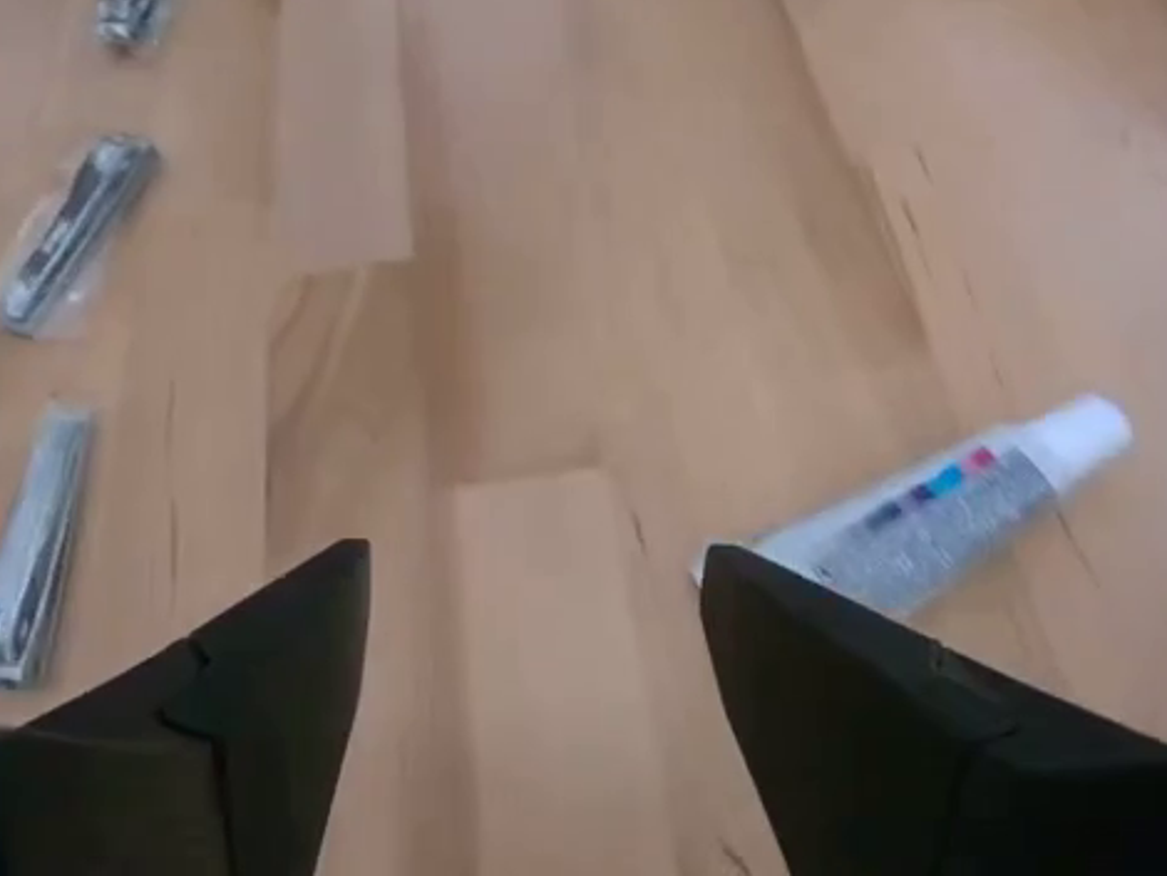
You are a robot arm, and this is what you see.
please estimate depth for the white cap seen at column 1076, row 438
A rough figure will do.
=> Maybe 18 cm.
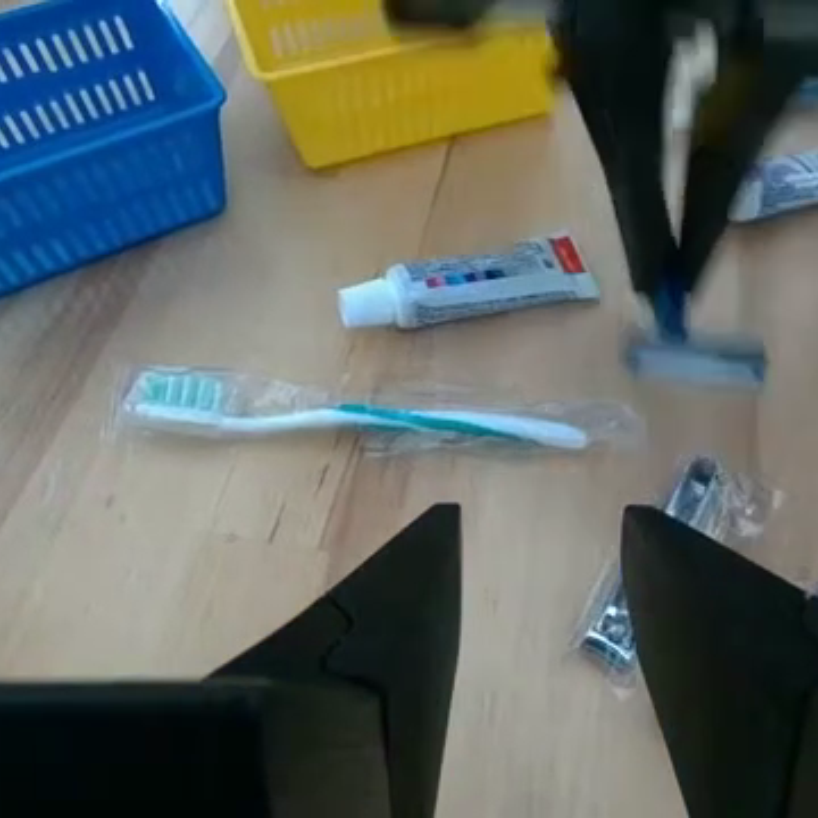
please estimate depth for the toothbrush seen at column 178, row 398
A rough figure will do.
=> Maybe 26 cm.
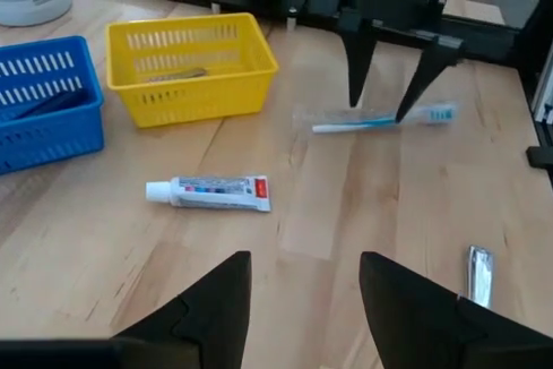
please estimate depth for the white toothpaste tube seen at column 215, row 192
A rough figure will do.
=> Maybe 30 cm.
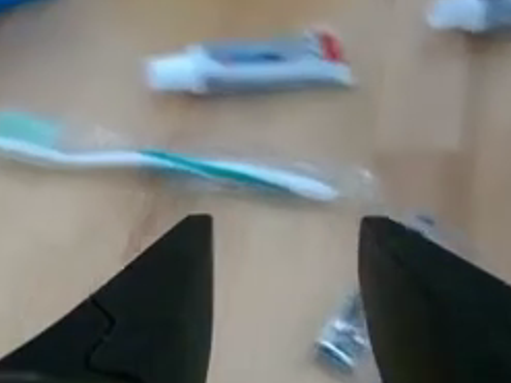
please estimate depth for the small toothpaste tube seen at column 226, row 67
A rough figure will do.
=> Maybe 32 cm.
